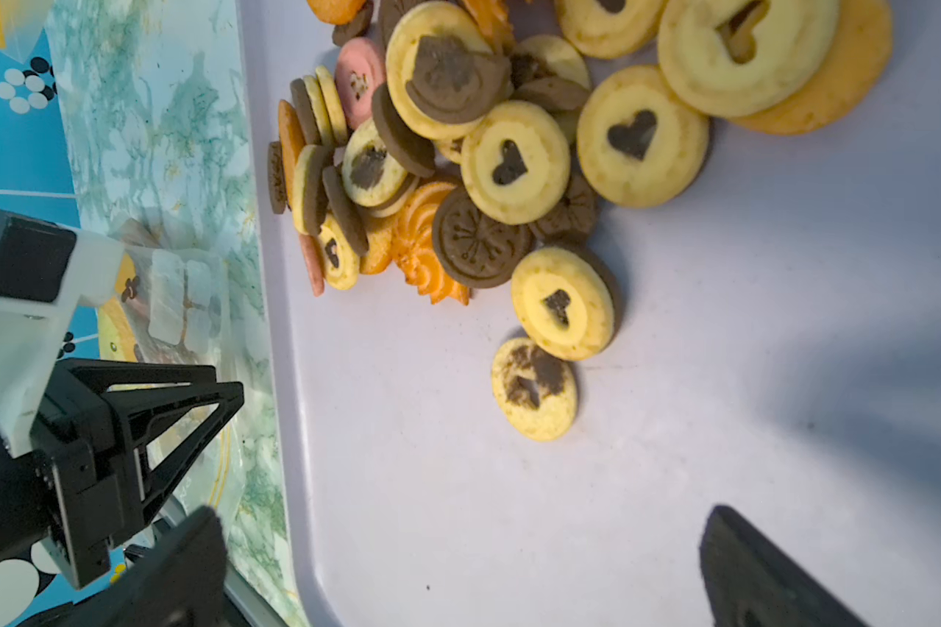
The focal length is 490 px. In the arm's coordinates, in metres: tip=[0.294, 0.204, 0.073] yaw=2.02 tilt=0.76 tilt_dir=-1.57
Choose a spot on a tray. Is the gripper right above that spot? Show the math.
Tray: pixel (860, 369)
Spot straight below the gripper: (597, 412)
Gap right in the image ≈ 0.056 m
Gap up in the image ≈ 0.027 m
Image right, in the arm's axes = (cos(yaw), sin(yaw)) = (cos(2.02), sin(2.02)) = (-0.434, 0.901)
Image up, in the arm's axes = (-sin(yaw), cos(yaw)) = (-0.901, -0.434)
Move = gap right × image right + gap up × image up = 0.056 × (-0.434, 0.901) + 0.027 × (-0.901, -0.434) = (-0.049, 0.039) m
New position = tip + move = (0.294, 0.204) + (-0.049, 0.039) = (0.245, 0.243) m
Distance to move = √((-0.049)² + 0.039²) = 0.063 m
Lined up (within 0.02 m)? 0.063 ≥ 0.02, so no
